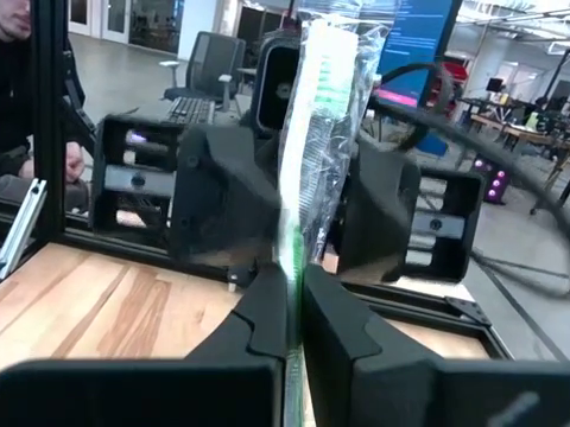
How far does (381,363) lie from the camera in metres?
0.06

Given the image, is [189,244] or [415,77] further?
[415,77]

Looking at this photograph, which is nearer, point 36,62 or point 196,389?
point 196,389

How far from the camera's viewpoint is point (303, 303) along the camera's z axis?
0.292ft

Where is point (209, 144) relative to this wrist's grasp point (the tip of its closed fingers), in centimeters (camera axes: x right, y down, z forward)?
(-3.2, -4.7, 4.2)

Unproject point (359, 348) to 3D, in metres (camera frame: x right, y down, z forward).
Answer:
(0.012, 0.022, 0.063)

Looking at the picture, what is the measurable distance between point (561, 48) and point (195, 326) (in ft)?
19.79

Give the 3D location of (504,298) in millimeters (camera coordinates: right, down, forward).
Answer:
(1509, 588, 2772)

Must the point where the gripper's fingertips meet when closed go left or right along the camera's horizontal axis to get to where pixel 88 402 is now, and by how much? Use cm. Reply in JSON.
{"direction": "left", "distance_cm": 2.1}

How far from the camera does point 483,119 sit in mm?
5508

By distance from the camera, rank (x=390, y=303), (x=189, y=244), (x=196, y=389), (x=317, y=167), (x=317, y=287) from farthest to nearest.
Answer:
(x=390, y=303) → (x=189, y=244) → (x=317, y=167) → (x=317, y=287) → (x=196, y=389)

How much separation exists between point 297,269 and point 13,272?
0.57 metres

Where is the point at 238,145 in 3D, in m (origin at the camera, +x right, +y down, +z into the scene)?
(-0.019, -0.027, 0.153)

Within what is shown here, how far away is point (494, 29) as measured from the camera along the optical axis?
5.24 metres

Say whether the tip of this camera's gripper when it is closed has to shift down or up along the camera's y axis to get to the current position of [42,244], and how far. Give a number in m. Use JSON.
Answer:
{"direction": "down", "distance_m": 0.031}

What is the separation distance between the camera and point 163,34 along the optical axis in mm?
4872

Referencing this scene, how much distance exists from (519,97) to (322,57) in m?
6.15

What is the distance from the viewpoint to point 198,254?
155 millimetres

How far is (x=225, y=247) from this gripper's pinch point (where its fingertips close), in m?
0.03

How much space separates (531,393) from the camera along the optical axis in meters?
0.04

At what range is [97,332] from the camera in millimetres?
460

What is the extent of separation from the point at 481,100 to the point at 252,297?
20.383ft

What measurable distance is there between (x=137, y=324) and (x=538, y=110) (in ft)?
19.54

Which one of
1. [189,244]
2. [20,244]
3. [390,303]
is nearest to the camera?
[189,244]

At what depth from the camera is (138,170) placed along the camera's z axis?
0.17 metres

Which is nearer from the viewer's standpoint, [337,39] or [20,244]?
[337,39]
